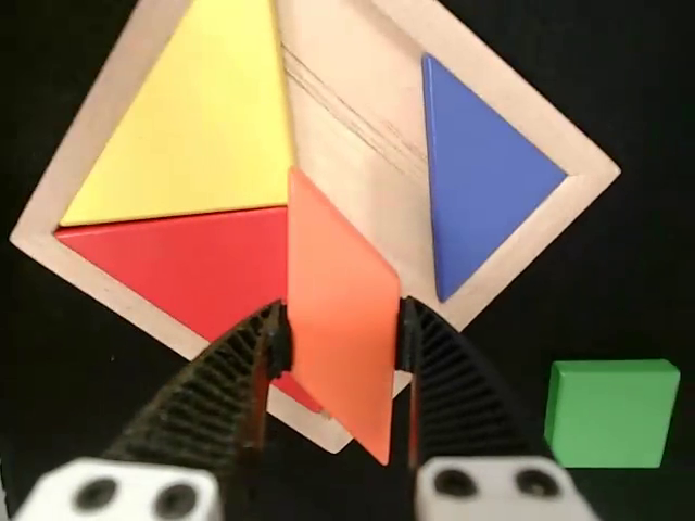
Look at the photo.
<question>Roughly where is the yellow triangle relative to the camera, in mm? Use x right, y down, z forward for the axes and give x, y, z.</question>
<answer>-42, -33, 125</answer>
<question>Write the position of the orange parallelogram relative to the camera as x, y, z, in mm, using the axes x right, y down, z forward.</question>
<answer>-6, 3, 123</answer>
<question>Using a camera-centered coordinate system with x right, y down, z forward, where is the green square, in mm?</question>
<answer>77, 47, 152</answer>
